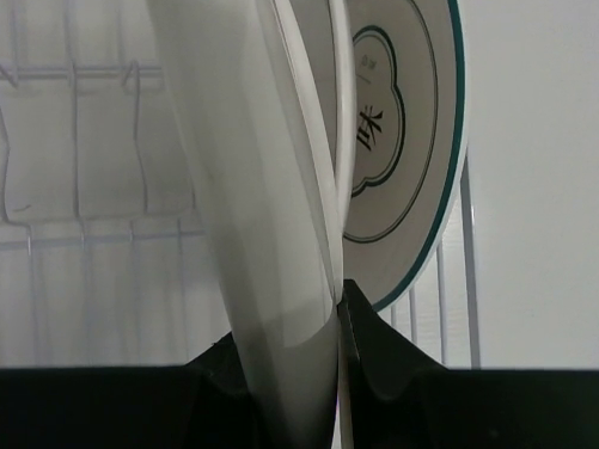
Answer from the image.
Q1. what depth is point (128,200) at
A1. 33.1 cm

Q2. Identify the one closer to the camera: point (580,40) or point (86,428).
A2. point (86,428)

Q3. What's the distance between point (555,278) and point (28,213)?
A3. 40.1 cm

